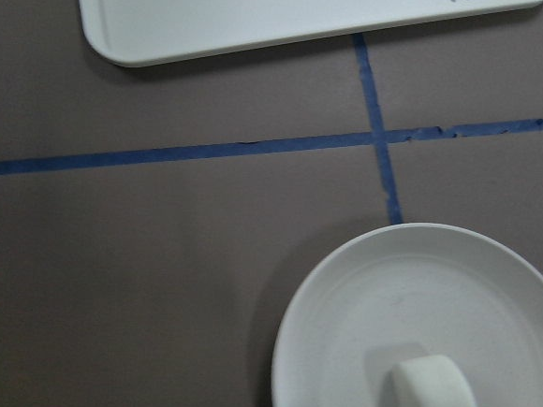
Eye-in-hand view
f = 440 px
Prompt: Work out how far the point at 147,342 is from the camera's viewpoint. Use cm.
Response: 27.1 cm

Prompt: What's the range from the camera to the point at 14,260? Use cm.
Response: 27.8 cm

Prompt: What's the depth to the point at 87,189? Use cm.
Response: 29.2 cm

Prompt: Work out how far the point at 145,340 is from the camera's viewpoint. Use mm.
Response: 271 mm

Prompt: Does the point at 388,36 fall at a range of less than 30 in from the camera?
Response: yep

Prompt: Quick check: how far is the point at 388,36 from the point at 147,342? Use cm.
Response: 28.3 cm

